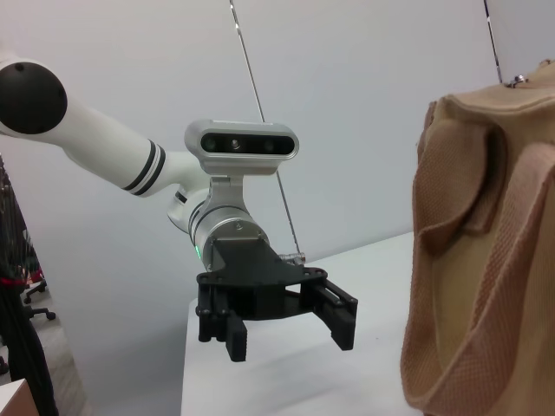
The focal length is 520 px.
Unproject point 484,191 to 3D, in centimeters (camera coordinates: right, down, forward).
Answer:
(12.1, -1.0, 31.8)

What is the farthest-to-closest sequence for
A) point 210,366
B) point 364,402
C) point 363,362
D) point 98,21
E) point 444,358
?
point 98,21, point 210,366, point 363,362, point 364,402, point 444,358

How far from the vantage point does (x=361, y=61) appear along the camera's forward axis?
2.753 feet

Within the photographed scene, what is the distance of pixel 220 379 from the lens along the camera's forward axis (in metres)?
0.518

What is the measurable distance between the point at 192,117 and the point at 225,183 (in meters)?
0.347

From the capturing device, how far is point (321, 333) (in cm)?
56.5

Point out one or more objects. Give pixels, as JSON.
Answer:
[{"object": "bag", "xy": [486, 261]}]

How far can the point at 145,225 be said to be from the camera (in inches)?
32.12

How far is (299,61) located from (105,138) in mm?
397

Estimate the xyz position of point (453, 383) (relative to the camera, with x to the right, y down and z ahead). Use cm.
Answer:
(8.4, 8.6, 26.2)

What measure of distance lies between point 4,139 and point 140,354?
38.3 centimetres

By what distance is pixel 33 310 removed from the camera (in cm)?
370.2

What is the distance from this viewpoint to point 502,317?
23.6 centimetres

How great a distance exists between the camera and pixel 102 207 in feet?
2.631

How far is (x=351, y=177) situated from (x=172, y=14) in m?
0.373

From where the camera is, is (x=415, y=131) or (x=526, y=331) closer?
(x=526, y=331)

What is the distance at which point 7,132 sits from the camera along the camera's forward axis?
1.515 feet

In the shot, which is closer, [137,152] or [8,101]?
[8,101]
